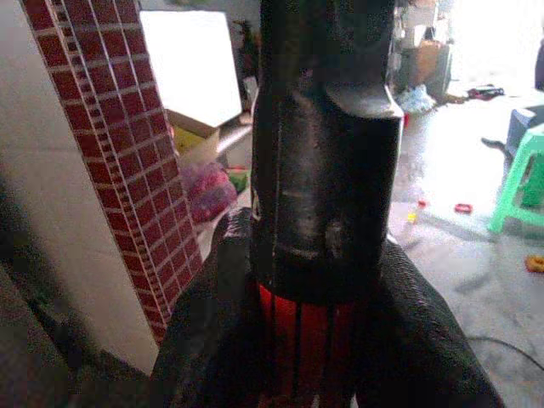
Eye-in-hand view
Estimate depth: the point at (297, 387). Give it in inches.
2.6 inches.
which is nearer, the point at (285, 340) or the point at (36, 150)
The point at (285, 340).
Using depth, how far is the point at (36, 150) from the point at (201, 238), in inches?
16.5 inches.
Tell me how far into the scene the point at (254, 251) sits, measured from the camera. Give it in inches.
2.4 inches.
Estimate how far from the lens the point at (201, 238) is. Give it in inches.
36.3 inches.
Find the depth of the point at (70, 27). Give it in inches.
19.8 inches.
